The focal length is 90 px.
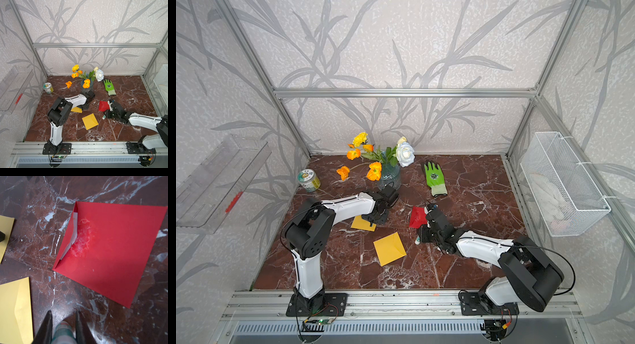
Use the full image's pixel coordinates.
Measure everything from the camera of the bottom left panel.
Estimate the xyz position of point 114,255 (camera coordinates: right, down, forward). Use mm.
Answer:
(36, -6, 128)

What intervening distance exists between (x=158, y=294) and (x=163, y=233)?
60 millimetres

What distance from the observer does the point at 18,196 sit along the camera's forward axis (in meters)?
0.204

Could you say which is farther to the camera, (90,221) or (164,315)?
(90,221)

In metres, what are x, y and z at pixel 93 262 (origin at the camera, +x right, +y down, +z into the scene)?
(0.011, 0.003, 0.133)

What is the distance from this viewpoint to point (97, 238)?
0.446 feet

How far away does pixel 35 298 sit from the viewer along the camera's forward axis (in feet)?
0.498

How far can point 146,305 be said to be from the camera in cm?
11.6

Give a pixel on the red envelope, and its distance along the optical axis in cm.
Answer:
(114, 251), 12.9 cm

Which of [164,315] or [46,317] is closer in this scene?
[46,317]

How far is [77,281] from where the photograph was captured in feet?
0.444

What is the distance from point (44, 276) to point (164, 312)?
15.1 centimetres

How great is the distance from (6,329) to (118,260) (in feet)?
0.763

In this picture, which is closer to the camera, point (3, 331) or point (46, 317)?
point (46, 317)

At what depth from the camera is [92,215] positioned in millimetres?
143

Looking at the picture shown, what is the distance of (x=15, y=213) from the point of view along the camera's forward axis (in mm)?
199

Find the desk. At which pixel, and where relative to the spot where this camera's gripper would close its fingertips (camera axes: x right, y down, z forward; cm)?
(40, 248), offset (-6.0, -7.1, 7.1)

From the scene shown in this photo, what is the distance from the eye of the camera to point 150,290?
0.117 m

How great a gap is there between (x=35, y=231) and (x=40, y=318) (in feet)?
0.489
